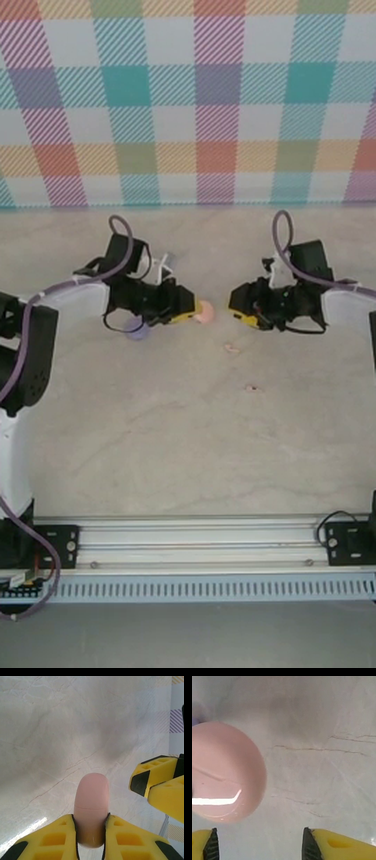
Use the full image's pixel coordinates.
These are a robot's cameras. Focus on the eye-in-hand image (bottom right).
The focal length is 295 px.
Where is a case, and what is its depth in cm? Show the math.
Location: (223, 778)
Endpoints: (203, 722), (239, 820)
Apparent size = sqrt((239 - 203)^2 + (820 - 722)^2) = 104 px
Physical size ≈ 4.8 cm
Depth = focal length * physical size / apparent size = 295 * 4.8 / 104 = 13.6 cm
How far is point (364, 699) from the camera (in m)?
0.127
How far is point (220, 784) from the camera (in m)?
0.129
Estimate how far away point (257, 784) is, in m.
0.129
